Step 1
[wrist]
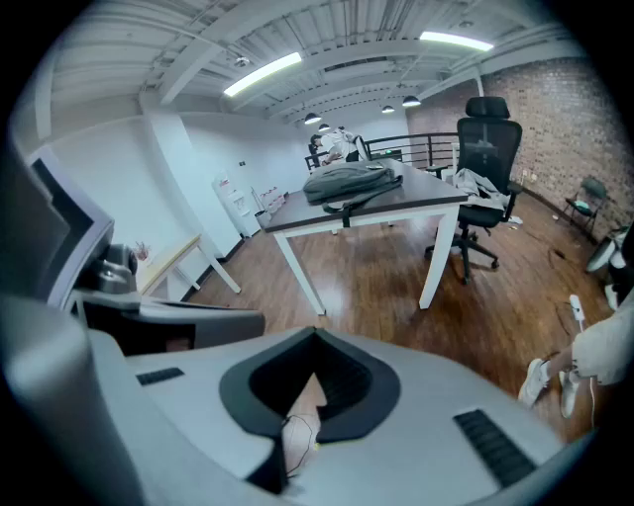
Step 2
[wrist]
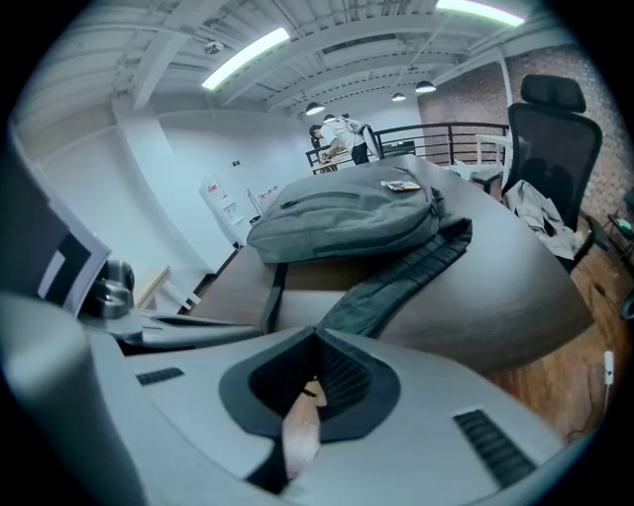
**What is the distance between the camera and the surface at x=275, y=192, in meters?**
3.209 m

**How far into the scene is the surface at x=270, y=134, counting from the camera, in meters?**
3.158 m

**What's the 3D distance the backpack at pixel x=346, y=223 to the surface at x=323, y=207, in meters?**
0.056 m

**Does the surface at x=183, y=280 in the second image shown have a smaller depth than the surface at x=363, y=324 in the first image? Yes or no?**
no

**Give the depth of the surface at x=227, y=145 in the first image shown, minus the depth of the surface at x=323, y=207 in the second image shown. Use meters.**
2.033 m

